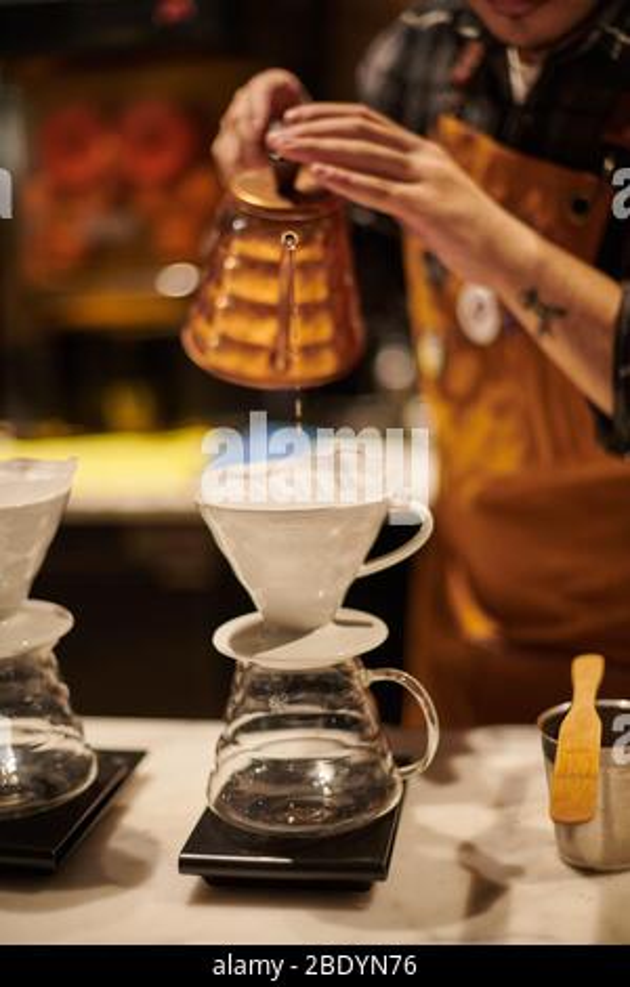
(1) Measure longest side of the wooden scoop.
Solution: About 0.10 m
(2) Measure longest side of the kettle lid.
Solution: About 0.08 m
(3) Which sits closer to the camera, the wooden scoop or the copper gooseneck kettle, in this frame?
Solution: The wooden scoop
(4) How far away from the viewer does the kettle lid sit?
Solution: About 1.31 m
